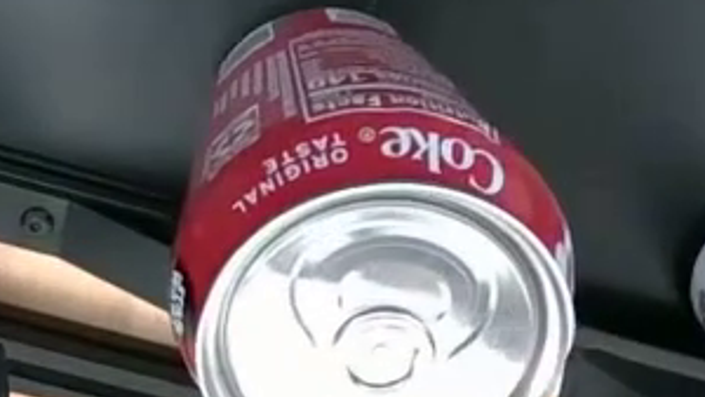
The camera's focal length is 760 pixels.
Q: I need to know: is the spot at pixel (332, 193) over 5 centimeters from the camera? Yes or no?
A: Yes
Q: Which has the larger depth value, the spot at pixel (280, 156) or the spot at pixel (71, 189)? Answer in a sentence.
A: That's the spot at pixel (71, 189).
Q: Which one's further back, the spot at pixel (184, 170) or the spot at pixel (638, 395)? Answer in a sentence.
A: That would be the spot at pixel (184, 170).
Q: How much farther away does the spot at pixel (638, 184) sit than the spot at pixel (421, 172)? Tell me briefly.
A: 14.2 centimeters more distance.
